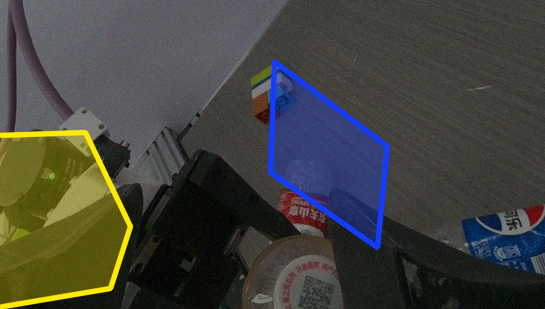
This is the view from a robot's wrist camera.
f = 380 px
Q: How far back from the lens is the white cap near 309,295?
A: roughly 0.138 metres
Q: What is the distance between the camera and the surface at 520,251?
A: roughly 0.325 metres
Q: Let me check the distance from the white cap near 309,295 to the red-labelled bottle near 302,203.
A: roughly 0.340 metres
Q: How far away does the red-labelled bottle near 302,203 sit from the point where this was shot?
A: roughly 0.477 metres
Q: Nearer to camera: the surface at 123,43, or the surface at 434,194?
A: the surface at 434,194
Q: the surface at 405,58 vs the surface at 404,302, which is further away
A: the surface at 405,58
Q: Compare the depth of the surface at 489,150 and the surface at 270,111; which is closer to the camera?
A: the surface at 489,150
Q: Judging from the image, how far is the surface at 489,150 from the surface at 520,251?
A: roughly 0.129 metres
